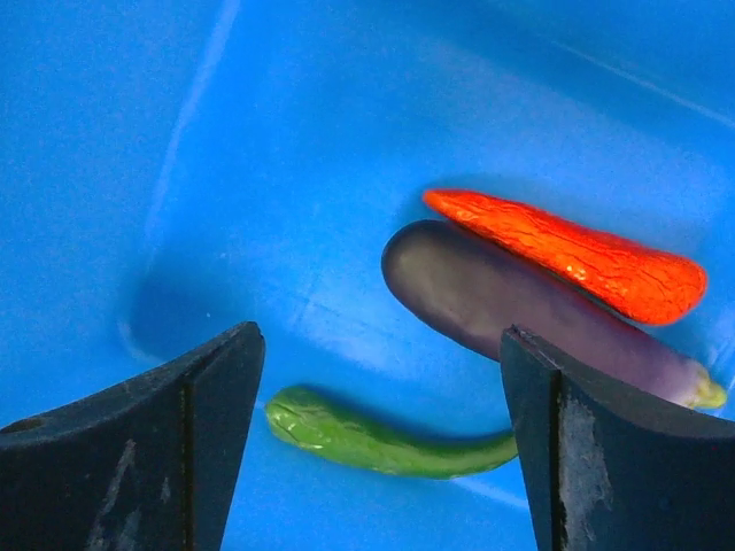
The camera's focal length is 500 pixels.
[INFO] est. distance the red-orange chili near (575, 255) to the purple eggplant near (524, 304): 36 mm
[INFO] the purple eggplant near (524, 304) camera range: 224 mm
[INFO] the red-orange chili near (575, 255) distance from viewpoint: 231 mm
